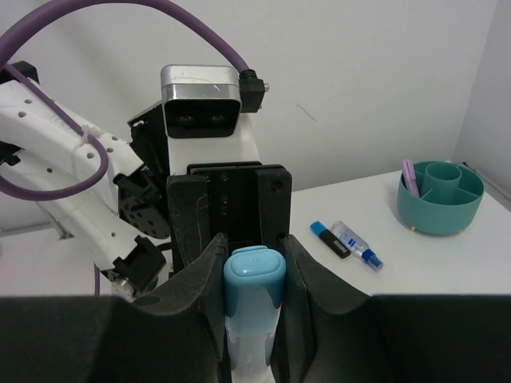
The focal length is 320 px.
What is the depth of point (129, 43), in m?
0.64
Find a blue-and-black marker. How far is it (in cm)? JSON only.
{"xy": [318, 227], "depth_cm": 66.7}
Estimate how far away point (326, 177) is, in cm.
90.4
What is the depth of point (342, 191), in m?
0.77
